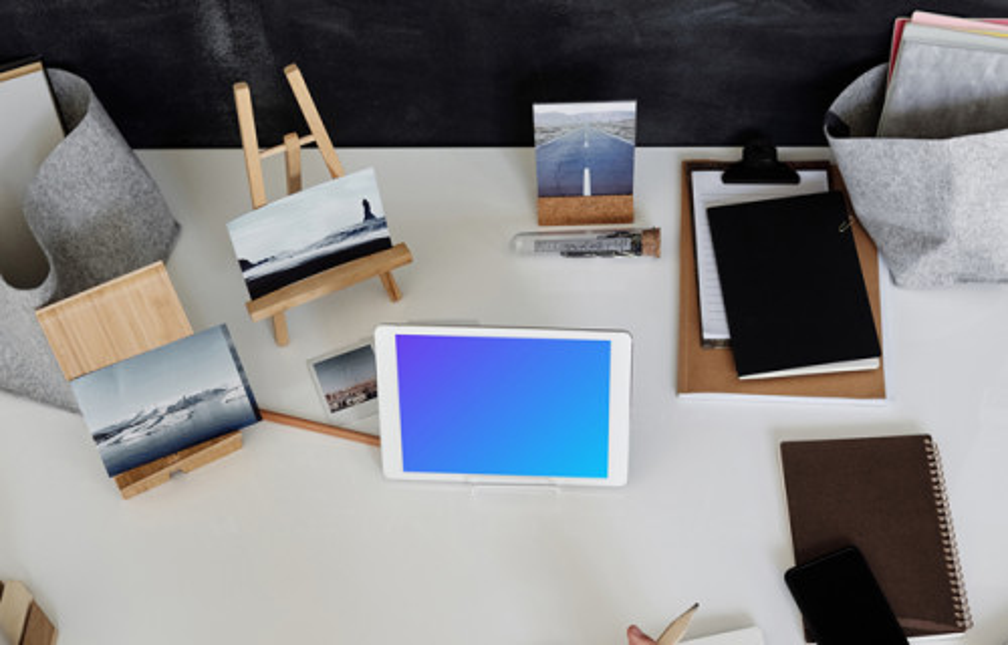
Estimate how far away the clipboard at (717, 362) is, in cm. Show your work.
Opposite edges: (795, 162), (795, 397)
True size ≈ 27.3 cm
Apparent size = 397 - 162 = 235 px
Focal length ≈ 1070 px
Depth = focal length · true size / apparent size = 1070 · 27.3 / 235 = 124.3 cm
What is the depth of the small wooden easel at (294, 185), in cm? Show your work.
Opposite edges: (295, 64), (389, 298)
True size ≈ 29.7 cm
Apparent size = √((389 - 295)² + (298 - 64)²) = 252 px
Depth = focal length · true size / apparent size = 1070 · 29.7 / 252 = 126.1 cm
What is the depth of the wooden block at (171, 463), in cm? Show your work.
Opposite edges: (117, 489), (242, 439)
True size ≈ 15.0 cm
Apparent size = √((242 - 117)² + (489 - 439)²) = 135 px
Depth = focal length · true size / apparent size = 1070 · 15.0 / 135 = 118.9 cm
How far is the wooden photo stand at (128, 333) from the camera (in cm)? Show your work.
Opposite edges: (99, 285), (185, 473)
True size ≈ 22.4 cm
Apparent size = √((185 - 99)² + (473 - 285)²) = 207 px
Depth = focal length · true size / apparent size = 1070 · 22.4 / 207 = 115.8 cm
